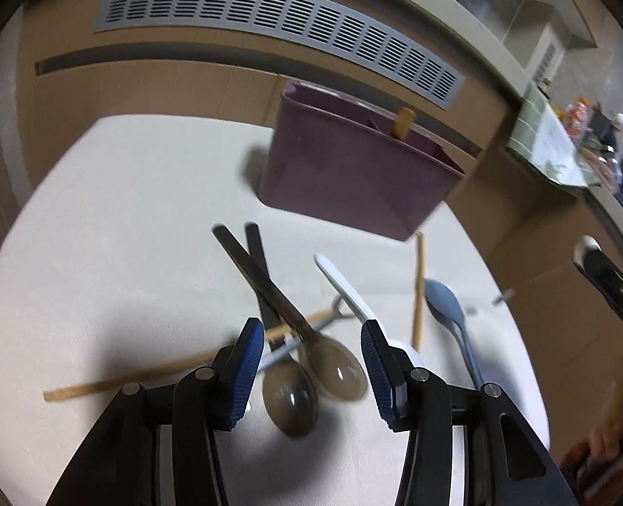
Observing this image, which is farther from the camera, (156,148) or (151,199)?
(156,148)

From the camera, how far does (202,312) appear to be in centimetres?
15.1

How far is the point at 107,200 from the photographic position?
174 millimetres

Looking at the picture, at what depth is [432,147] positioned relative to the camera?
0.26 m

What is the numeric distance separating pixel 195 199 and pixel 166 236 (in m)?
0.05

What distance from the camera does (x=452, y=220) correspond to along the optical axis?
38.2cm

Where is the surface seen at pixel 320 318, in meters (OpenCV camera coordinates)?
(0.007, 0.047, 0.179)

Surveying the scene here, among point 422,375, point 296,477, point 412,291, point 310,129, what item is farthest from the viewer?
point 412,291

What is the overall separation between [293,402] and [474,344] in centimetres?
19.9

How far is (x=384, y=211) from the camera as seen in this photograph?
0.807 ft

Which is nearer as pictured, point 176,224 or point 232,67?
point 176,224

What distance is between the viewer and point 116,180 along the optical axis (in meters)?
0.19

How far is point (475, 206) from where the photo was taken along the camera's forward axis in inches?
22.60

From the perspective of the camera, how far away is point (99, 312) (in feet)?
0.39

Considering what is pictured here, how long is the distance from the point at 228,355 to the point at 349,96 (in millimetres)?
390

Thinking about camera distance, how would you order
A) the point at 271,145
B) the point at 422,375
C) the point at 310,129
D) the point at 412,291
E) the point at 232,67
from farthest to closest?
the point at 232,67
the point at 412,291
the point at 271,145
the point at 310,129
the point at 422,375

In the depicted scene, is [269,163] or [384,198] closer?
[269,163]

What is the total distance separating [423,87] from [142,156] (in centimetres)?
42.0

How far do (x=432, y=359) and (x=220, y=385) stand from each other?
0.602ft

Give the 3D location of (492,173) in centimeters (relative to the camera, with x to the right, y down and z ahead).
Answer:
(44.3, -19.7, 49.3)

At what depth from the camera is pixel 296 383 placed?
0.461 feet

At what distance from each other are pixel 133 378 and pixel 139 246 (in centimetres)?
9.8

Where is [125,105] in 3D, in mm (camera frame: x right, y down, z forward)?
(-280, -224, 264)
